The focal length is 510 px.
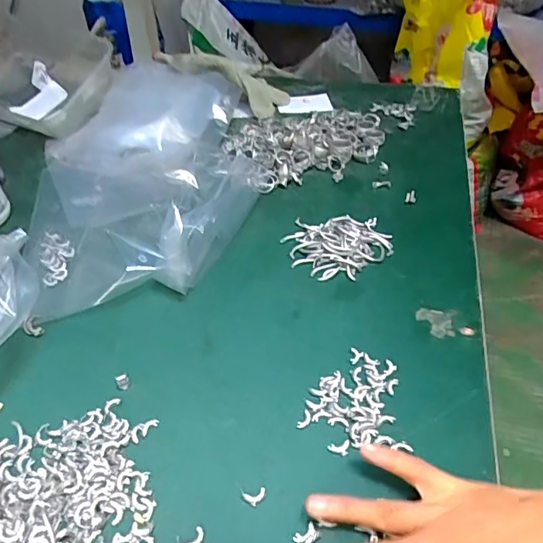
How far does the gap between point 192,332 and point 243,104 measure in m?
0.411

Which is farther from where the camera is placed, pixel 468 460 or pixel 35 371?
pixel 35 371

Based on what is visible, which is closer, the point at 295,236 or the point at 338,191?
the point at 295,236

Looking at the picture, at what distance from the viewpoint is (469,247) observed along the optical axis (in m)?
0.500

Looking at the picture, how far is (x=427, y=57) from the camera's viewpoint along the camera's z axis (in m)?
1.554

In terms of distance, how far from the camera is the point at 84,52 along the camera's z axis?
720 mm

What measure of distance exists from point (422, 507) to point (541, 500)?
63mm

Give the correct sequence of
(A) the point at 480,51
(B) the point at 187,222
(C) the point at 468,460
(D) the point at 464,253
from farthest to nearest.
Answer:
(A) the point at 480,51
(D) the point at 464,253
(B) the point at 187,222
(C) the point at 468,460

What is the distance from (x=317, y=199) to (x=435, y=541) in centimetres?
37.3

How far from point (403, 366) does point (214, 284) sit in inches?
6.88

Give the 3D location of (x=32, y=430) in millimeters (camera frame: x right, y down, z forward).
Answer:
(-164, 109, 350)

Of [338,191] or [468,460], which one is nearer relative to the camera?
[468,460]

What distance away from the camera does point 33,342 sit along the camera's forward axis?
1.351ft

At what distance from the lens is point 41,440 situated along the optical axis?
34.4 centimetres

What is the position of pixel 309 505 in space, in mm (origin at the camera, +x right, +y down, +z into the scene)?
(22, 134, 292)

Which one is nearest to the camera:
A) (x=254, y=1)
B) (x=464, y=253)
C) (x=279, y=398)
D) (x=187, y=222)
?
(x=279, y=398)

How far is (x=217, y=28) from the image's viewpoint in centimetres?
182.8

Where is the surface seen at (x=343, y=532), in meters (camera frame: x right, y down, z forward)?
(0.042, 0.151, 0.296)

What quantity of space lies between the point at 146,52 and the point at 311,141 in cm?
28.7

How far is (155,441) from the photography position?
1.124 feet

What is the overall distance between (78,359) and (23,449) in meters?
0.077

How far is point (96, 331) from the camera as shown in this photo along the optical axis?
16.34 inches

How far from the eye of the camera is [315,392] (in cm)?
36.7
